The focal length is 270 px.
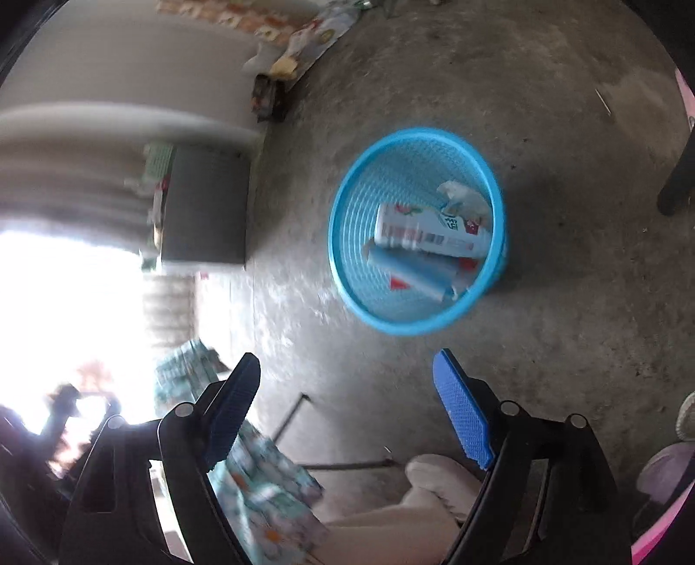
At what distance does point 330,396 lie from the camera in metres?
0.725

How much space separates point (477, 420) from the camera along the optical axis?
0.068m

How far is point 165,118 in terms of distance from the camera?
83.1cm

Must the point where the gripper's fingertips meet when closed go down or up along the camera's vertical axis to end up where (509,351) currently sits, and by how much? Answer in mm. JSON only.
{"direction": "down", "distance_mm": 71}

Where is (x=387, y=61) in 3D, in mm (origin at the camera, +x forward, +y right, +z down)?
(556, 124, -646)

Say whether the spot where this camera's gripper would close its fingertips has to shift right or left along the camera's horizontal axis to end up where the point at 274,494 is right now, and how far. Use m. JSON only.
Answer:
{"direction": "left", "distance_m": 0.079}

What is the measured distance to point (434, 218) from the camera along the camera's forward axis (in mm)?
336

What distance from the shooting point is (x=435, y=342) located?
0.494 m

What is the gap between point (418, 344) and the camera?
1.708 ft

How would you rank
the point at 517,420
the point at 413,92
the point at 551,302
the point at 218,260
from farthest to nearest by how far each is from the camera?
1. the point at 218,260
2. the point at 413,92
3. the point at 551,302
4. the point at 517,420

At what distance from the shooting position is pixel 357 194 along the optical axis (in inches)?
14.64

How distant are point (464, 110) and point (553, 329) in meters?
0.447

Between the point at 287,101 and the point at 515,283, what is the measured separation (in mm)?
1149

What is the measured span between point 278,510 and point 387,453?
0.438 m

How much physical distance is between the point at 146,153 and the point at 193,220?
0.464 m

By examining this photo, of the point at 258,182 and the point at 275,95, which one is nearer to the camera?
the point at 275,95

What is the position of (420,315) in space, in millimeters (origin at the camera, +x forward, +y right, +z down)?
(326, 96, 35)

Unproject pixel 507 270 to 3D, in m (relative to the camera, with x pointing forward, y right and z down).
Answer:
(0.389, 0.272, -0.028)

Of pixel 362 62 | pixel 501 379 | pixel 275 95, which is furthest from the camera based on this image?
pixel 275 95

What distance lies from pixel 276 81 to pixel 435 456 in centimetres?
136.3

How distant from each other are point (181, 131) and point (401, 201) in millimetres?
1213

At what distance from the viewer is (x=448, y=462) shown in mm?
433

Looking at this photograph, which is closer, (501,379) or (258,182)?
(501,379)

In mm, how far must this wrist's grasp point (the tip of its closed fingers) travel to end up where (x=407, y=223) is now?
253

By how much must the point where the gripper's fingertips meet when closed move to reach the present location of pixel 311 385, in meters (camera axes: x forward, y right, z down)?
(0.666, -0.104, 0.269)

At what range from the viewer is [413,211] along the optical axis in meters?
0.336

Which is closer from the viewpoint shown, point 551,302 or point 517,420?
point 517,420
